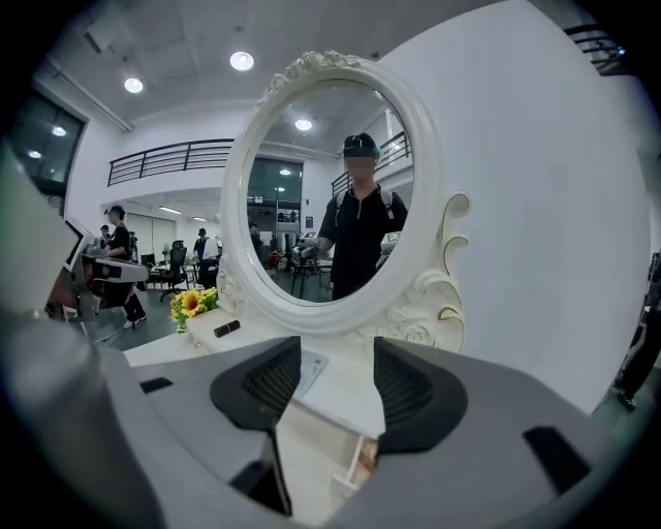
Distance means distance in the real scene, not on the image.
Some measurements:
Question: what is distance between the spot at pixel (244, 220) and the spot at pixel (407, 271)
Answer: around 0.447 m

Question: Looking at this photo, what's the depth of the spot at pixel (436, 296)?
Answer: around 0.214 m

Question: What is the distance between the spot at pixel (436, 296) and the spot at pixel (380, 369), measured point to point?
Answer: around 0.174 m

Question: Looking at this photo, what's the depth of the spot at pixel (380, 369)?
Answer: around 0.094 m

